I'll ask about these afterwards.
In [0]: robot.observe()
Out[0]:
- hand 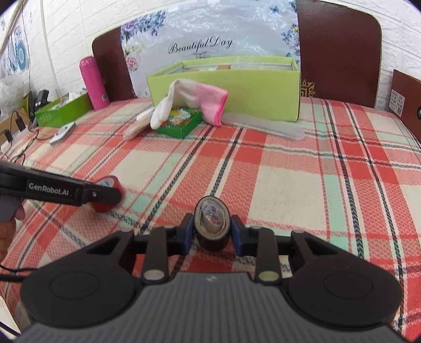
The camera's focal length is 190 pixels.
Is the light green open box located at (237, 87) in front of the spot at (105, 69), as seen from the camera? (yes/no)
Yes.
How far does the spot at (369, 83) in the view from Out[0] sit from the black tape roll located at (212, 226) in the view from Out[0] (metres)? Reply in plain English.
The distance is about 0.482 meters.
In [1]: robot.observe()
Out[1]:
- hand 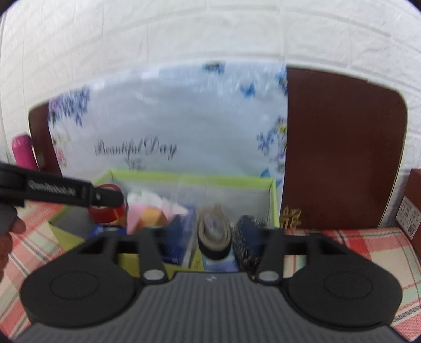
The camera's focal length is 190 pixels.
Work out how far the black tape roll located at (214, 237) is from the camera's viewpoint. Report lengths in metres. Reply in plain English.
I'd say 0.125 meters.
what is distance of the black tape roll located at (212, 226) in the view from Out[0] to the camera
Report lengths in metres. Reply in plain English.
Maybe 0.129 meters.
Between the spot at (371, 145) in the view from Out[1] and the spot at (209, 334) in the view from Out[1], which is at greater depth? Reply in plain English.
Looks like the spot at (371, 145) in the view from Out[1].
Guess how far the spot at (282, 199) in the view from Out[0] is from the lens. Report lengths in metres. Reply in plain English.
Somewhere near 0.190 meters.
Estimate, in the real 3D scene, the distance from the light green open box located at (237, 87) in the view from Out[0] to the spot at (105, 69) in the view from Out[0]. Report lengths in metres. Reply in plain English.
I'd say 0.518 meters.
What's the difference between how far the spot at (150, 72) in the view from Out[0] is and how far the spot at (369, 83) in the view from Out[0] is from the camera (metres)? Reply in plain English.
0.183 meters behind.
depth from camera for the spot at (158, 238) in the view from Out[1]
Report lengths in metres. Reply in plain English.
0.085 meters, roughly.
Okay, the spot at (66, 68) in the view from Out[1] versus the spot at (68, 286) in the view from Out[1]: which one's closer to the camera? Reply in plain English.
The nearer one is the spot at (68, 286) in the view from Out[1].
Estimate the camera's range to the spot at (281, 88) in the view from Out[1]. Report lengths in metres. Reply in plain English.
0.219 meters or so.
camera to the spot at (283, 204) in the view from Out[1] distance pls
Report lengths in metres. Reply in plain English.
The spot at (283, 204) in the view from Out[1] sits about 0.282 meters away.
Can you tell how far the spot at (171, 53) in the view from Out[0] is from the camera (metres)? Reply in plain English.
The spot at (171, 53) in the view from Out[0] sits about 0.444 meters away.
